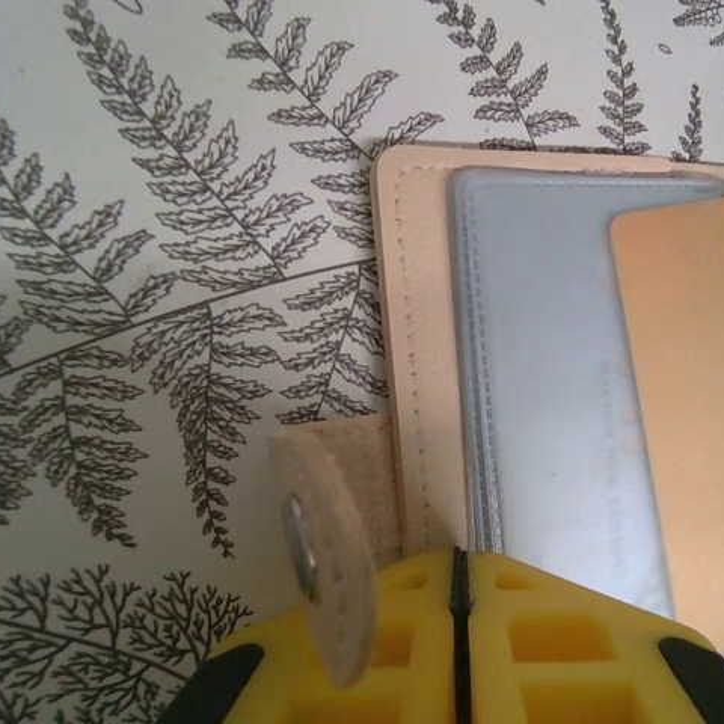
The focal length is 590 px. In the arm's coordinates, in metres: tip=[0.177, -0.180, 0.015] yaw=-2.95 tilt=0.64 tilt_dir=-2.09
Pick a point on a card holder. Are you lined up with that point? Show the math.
Card holder: at (421, 302)
Going straight down, the gripper lands at: (447, 569)
Offset right in the picture ≈ -0.006 m
Offset up in the picture ≈ 0.044 m
Picture right, in the arm's axes = (cos(yaw), sin(yaw)) = (cos(-2.95), sin(-2.95)) = (-0.982, -0.190)
Picture up, in the arm's axes = (-sin(yaw), cos(yaw)) = (0.190, -0.982)
Move = offset right × picture right + offset up × picture up = -0.006 × (-0.982, -0.190) + 0.044 × (0.190, -0.982) = (0.014, -0.042) m
Goal = tip + move = (0.177, -0.180) + (0.014, -0.042) = (0.191, -0.222) m
Length of the move = √(0.014² + (-0.042)²) = 0.044 m
Lined up (within 0.02 m)? 0.044 ≥ 0.02, so no
